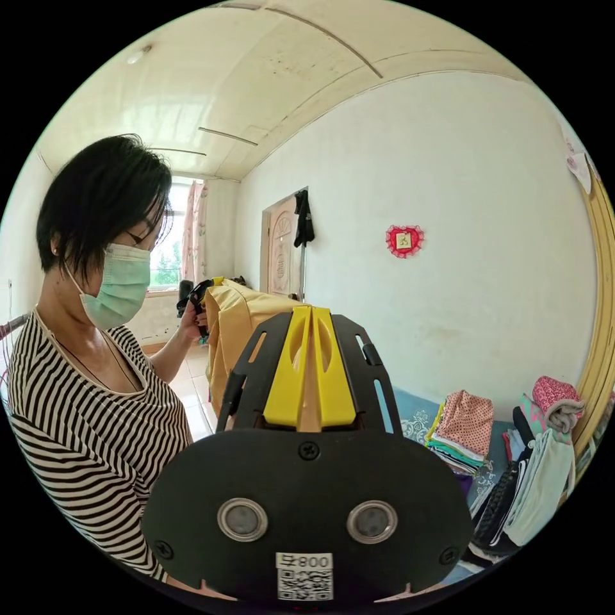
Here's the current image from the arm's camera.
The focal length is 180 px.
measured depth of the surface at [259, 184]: 2.8 metres
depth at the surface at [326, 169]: 1.7 metres
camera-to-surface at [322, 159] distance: 1.7 metres
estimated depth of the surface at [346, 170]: 1.5 metres
